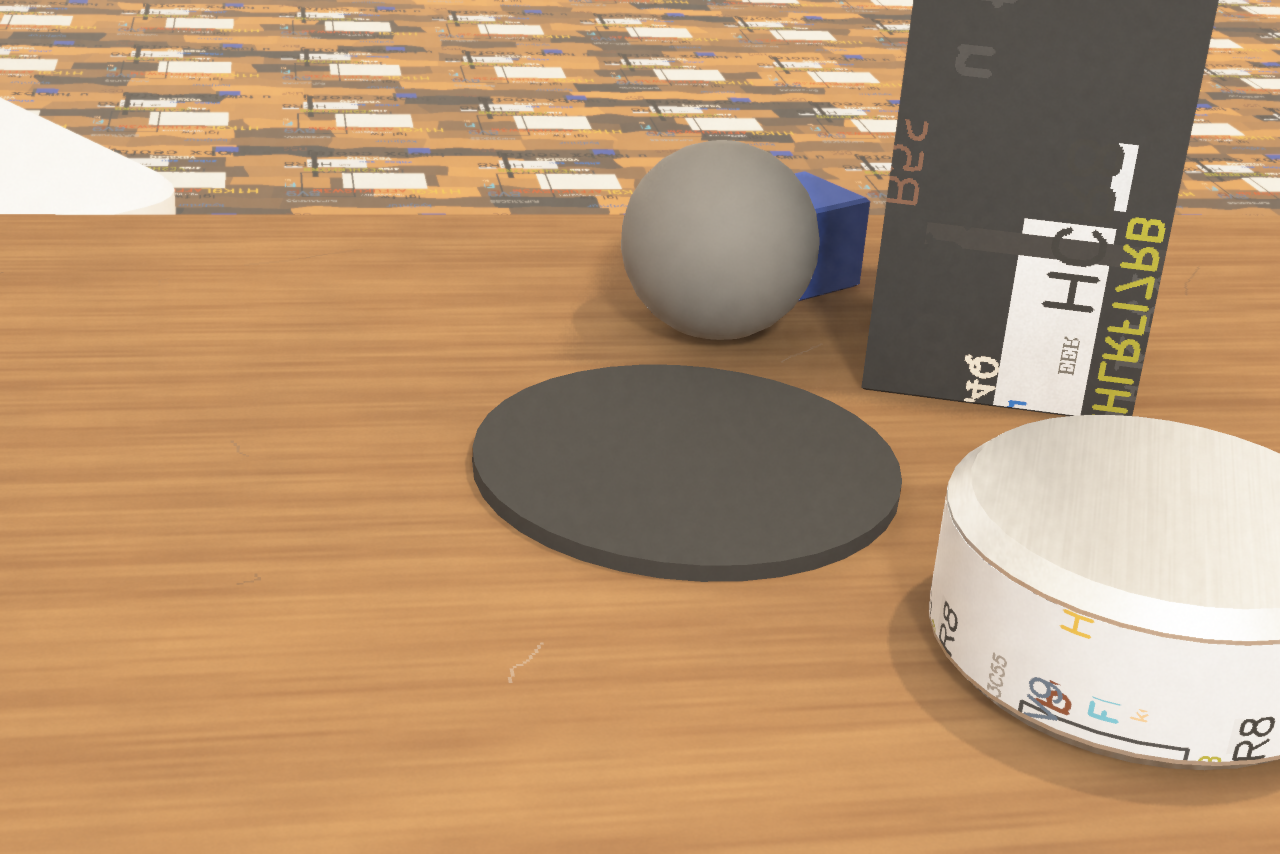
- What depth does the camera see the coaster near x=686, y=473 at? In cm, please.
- 42.4 cm
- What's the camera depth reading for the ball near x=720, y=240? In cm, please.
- 46.9 cm
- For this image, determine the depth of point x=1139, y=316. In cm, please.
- 45.9 cm
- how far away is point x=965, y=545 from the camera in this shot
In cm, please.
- 35.1 cm
